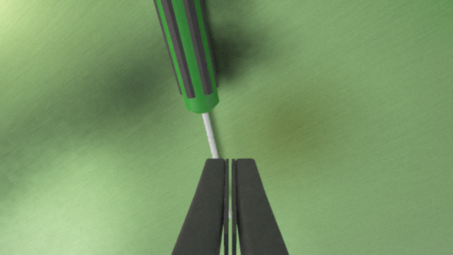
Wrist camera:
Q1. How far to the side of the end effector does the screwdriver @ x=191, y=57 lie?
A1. Left by 0.016 metres

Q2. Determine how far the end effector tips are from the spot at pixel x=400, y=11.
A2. About 0.100 metres

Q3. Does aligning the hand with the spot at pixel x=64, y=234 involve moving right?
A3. No

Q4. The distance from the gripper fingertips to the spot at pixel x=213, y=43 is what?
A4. About 0.059 metres

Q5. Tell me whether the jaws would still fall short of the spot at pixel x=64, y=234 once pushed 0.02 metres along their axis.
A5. Yes

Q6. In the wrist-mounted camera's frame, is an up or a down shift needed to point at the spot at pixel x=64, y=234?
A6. Down

